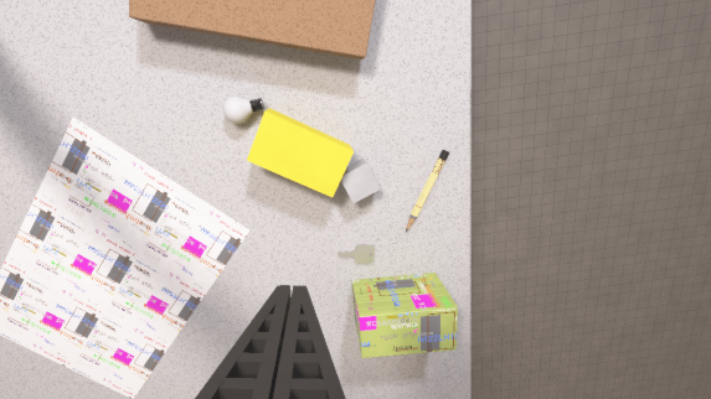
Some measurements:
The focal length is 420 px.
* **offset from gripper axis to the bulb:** 7 cm to the left; 3 cm up
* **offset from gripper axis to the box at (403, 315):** 9 cm to the right; 16 cm down
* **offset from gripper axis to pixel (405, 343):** 9 cm to the right; 20 cm down
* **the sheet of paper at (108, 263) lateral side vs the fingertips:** Left
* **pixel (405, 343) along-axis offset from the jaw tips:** 25 cm
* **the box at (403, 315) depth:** 42 cm
